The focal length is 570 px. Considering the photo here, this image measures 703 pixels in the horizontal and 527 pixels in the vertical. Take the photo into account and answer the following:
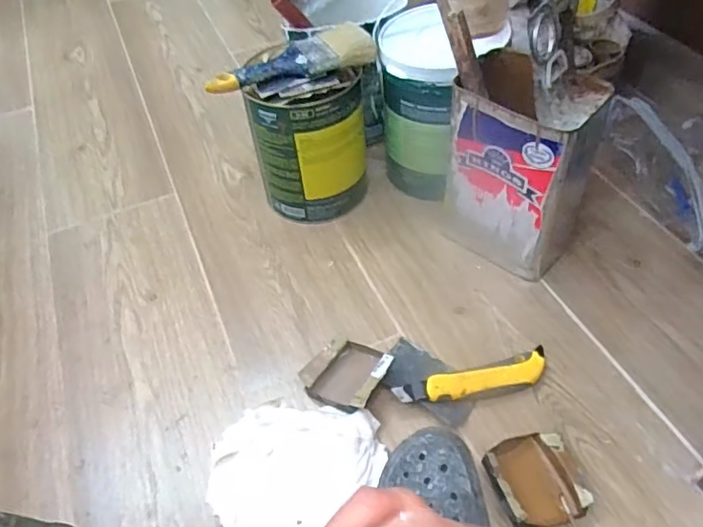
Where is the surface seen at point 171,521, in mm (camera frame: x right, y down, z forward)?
(-183, 263, 583)

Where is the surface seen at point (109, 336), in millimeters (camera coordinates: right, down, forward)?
(-312, 94, 738)

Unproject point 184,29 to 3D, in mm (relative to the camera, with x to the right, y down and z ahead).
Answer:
(-375, -528, 1289)

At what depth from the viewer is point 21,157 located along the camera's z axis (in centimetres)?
101.4

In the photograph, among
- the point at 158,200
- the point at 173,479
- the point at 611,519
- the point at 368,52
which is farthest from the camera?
the point at 158,200

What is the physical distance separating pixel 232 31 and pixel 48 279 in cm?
72.7

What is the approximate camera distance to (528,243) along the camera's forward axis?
0.70 metres

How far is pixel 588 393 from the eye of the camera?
63.3 cm

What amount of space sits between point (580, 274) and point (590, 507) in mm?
295

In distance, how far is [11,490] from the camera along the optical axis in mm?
614

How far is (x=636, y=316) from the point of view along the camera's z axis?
69.4 cm

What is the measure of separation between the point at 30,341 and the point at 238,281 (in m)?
0.28

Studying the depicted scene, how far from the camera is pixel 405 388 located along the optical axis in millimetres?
629

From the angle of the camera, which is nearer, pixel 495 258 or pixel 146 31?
pixel 495 258

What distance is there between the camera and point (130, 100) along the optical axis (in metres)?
1.10

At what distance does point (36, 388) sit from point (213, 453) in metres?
0.25

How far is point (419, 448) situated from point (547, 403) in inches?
7.23

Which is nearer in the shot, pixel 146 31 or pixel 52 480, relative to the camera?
pixel 52 480

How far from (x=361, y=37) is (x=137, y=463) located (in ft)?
1.93

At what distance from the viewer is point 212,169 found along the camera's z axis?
0.94m

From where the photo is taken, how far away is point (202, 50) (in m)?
1.23

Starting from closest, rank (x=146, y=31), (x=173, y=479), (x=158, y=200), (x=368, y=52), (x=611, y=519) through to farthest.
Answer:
(x=611, y=519), (x=173, y=479), (x=368, y=52), (x=158, y=200), (x=146, y=31)

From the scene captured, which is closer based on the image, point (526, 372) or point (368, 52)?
point (526, 372)
